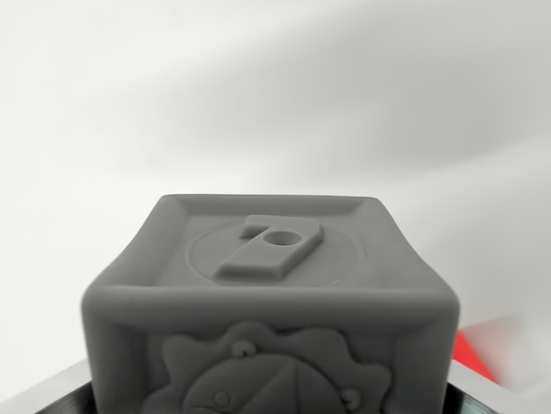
The spot at pixel <16, 48> sits deeper in the scene than the spot at pixel <404, 370>, by 16.1 cm.
The z-distance from the camera to the spot at pixel <245, 71> is 23.4 cm.
The distance from the camera to the spot at pixel <8, 396> comes out to 29.6 cm.
